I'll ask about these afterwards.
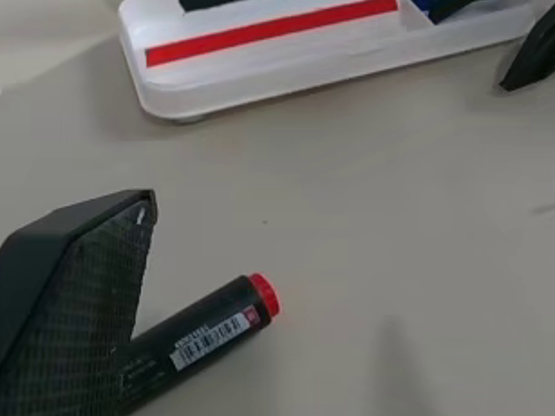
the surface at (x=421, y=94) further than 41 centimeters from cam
No
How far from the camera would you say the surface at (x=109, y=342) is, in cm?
8.7 centimeters
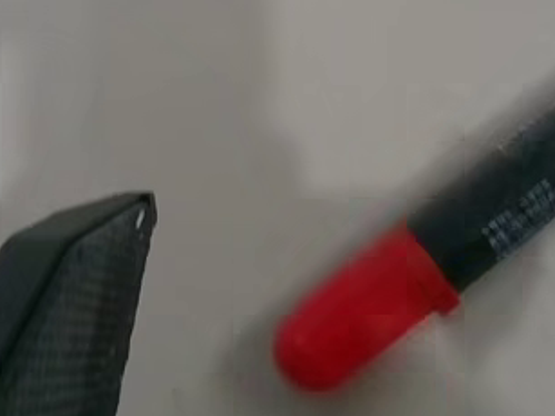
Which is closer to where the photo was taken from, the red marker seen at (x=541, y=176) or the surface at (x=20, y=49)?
The red marker seen at (x=541, y=176)
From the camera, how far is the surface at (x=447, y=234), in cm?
14.4 centimeters
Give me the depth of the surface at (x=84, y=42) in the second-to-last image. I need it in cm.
33.6 centimeters
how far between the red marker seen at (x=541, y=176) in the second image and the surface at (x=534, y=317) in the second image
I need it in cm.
3.0 centimeters
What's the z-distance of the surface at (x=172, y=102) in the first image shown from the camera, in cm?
29.1 centimeters
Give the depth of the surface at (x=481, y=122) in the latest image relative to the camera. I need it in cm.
15.4 centimeters
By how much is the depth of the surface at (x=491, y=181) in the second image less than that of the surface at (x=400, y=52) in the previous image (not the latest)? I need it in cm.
16.5 centimeters
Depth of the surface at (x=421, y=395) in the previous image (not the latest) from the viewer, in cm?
21.3 centimeters
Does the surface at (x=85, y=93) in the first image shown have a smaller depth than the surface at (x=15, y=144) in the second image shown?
No
